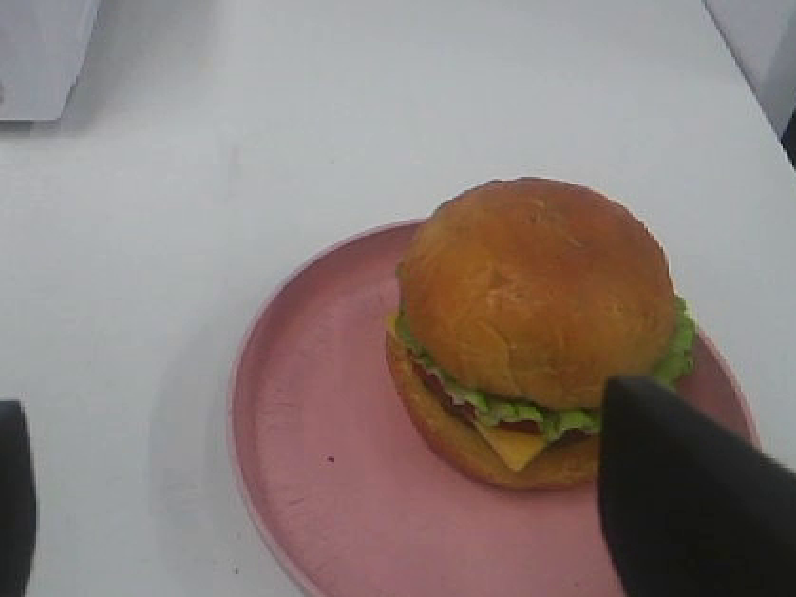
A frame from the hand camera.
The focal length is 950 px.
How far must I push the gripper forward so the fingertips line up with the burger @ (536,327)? 20.0 centimetres
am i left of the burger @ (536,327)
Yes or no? yes
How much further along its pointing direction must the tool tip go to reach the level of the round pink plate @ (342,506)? 21.6 centimetres
